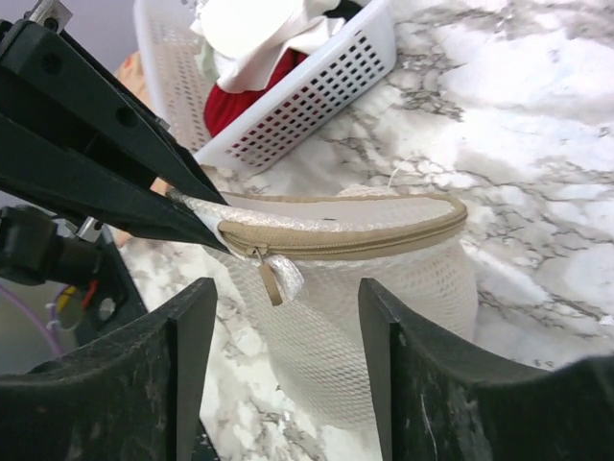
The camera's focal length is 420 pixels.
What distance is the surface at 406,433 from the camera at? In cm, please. 8.4
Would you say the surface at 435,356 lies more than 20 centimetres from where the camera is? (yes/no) No
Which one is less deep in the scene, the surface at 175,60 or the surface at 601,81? surface at 601,81
